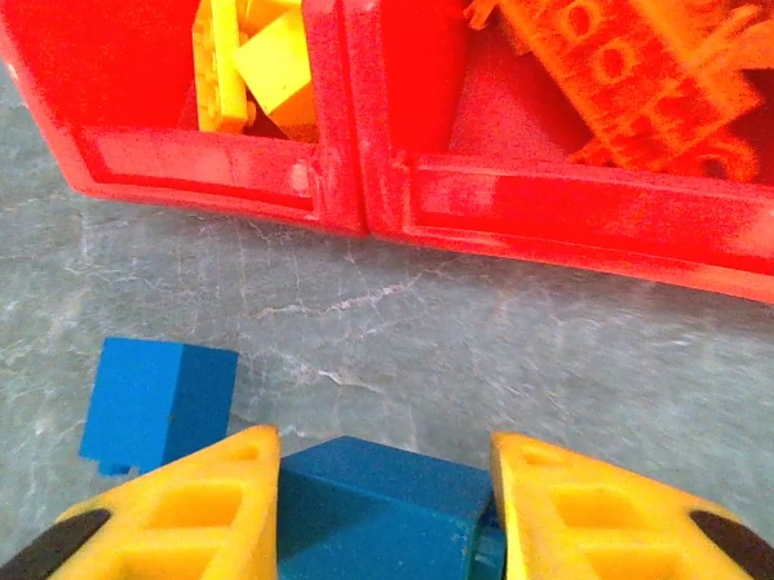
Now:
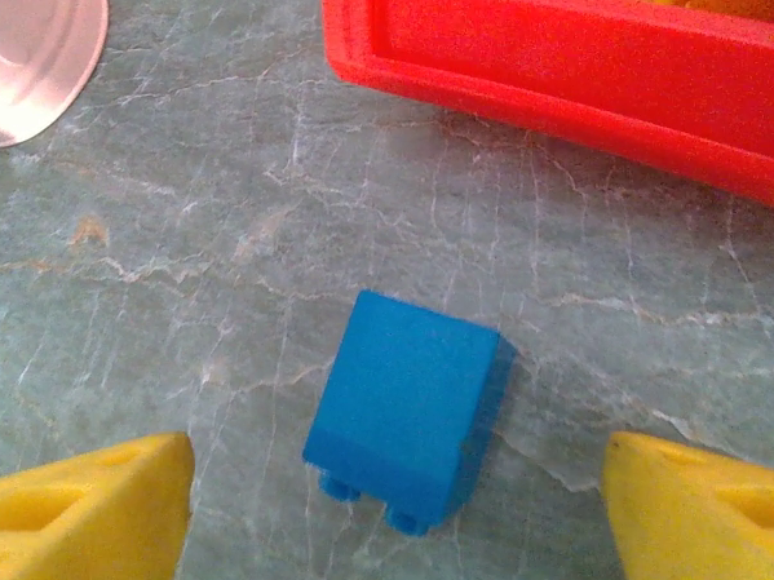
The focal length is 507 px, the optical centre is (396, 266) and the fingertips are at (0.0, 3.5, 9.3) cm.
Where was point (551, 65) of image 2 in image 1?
[210, 174]
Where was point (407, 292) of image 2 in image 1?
[169, 331]
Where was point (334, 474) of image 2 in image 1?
[100, 459]
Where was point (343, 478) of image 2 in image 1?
[105, 459]
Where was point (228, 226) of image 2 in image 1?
[42, 313]
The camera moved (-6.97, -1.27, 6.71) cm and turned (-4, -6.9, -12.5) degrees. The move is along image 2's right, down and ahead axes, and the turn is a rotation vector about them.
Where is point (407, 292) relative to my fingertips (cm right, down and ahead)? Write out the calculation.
In image 1: (169, 331)
Lens distortion: small
Corrected for the turn = (169, 331) rotated by (4, 6.9, 12.5) degrees = (235, 252)
Parallax in x = 235 - 407 = -172 px
Pixels from centre = 235 - 396 = -161 px
Depth = (focal length · move right - pixels from centre · move ahead) / parallax = (507 · (-6.97) - (-161) · 6.71) / (-172) = (-3533.79 - (-1080.31)) / (-172) = -2453.48 / (-172) = 14.3 cm
Right of the camera = (x - centre x) · depth / focal length = (407 - 396) · 14.3 / 507 = 0.3 cm
Down from the camera = (y - centre y) · depth / focal length = (292 - 266) · 14.3 / 507 = 0.7 cm
Offset = (right, down, depth) - fingertips = (0.3, 0.7, 14.3) - (0.0, 3.5, 9.3) = (0.3, -2.8, 5.0) cm
Between the fingers? no
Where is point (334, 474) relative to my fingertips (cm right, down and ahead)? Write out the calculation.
In image 1: (100, 459)
Lens distortion: small
Corrected for the turn = (100, 459) rotated by (4, 6.9, 12.5) degrees = (154, 353)
Parallax in x = 154 - 334 = -180 px
Pixels from centre = 154 - 396 = -242 px
Depth = (focal length · move right - pixels from centre · move ahead) / parallax = (507 · (-6.97) - (-242) · 6.71) / (-180) = (-3533.79 - (-1623.82)) / (-180) = -1909.97 / (-180) = 10.6 cm
Right of the camera = (x - centre x) · depth / focal length = (334 - 396) · 10.6 / 507 = -1.3 cm
Down from the camera = (y - centre y) · depth / focal length = (474 - 266) · 10.6 / 507 = 4.3 cm
Offset = (right, down, depth) - fingertips = (-1.3, 4.3, 10.6) - (0.0, 3.5, 9.3) = (-1.3, 0.8, 1.3) cm
Between the fingers? maybe
